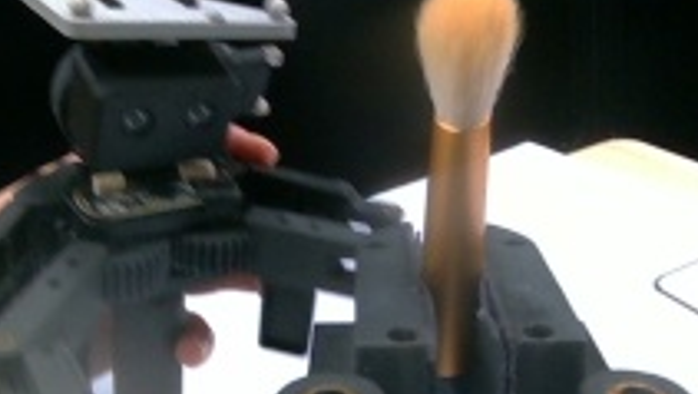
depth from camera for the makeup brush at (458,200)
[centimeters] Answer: 8.2
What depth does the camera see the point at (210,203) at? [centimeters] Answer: 21.5
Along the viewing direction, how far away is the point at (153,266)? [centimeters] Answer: 20.7
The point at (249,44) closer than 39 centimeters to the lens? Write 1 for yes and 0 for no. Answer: 1
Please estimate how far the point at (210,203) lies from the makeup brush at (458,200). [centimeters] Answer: 14.4
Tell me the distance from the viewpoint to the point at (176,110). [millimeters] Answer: 207
